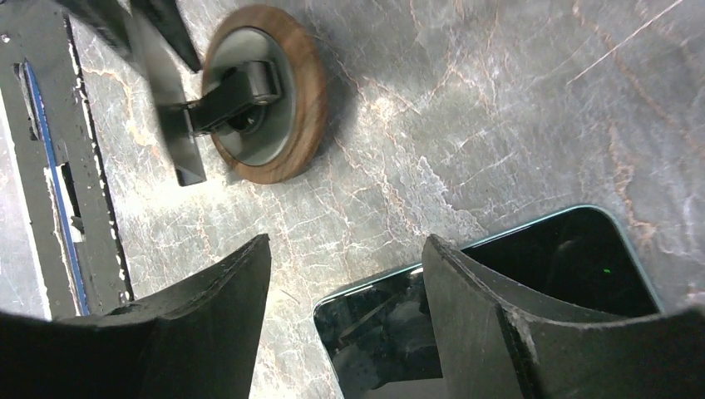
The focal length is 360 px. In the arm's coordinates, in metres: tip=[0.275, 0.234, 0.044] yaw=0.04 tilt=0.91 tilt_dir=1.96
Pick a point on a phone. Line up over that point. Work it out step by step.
Phone: pixel (566, 257)
Where the gripper would land: (378, 229)
Error right in the picture ≈ 0.083 m
Error up in the picture ≈ -0.006 m
Picture right, in the arm's axes = (cos(yaw), sin(yaw)) = (cos(0.04), sin(0.04)) = (0.999, 0.040)
Picture up, in the arm's axes = (-sin(yaw), cos(yaw)) = (-0.040, 0.999)
Move = error right * picture right + error up * picture up = 0.083 * (0.999, 0.040) + (-0.006) * (-0.040, 0.999) = (0.083, -0.003) m
New position = tip + move = (0.275, 0.234) + (0.083, -0.003) = (0.358, 0.231) m
Length of the move = sqrt(0.083^2 + (-0.003)^2) = 0.083 m
Lined up to begin with (within 0.02 m)? 0.083 >= 0.02, so no
